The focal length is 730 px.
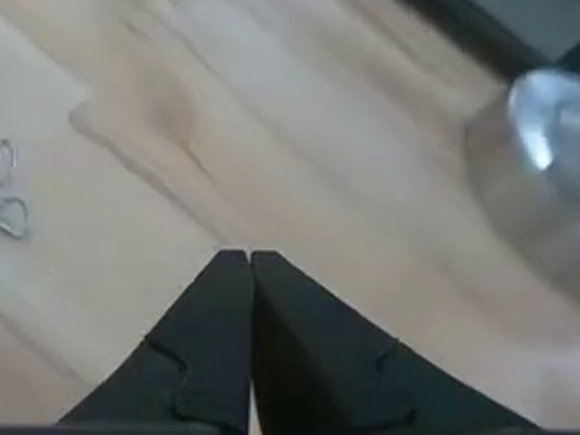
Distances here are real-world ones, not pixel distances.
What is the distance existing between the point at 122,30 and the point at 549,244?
0.218 m

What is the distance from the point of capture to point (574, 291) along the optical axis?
36.9cm

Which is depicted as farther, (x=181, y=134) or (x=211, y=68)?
(x=211, y=68)

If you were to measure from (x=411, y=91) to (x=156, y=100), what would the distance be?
0.159 m

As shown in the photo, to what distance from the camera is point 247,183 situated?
0.296 meters

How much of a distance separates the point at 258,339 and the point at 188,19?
271 mm

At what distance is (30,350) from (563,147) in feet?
0.879

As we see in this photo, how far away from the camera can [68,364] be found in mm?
215

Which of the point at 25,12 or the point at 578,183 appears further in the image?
the point at 578,183

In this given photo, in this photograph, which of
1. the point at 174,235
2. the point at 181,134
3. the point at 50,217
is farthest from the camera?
the point at 181,134

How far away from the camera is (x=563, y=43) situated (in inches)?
107.17

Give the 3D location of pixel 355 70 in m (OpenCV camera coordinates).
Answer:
(0.032, -0.076, 0.382)

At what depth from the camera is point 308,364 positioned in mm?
75

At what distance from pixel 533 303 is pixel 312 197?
0.117 m

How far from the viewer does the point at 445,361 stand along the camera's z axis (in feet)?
0.990

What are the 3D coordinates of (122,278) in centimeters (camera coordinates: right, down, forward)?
(-5.6, 2.0, 24.1)

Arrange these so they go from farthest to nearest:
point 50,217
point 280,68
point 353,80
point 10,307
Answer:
point 353,80 > point 280,68 > point 50,217 > point 10,307

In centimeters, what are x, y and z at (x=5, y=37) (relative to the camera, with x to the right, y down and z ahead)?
(-11.0, -7.0, 26.7)

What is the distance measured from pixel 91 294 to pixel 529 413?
0.183m

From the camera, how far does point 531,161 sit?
363 mm

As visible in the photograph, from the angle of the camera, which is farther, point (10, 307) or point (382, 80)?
point (382, 80)

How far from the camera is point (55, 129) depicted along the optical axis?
257mm

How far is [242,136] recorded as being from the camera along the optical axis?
1.015ft
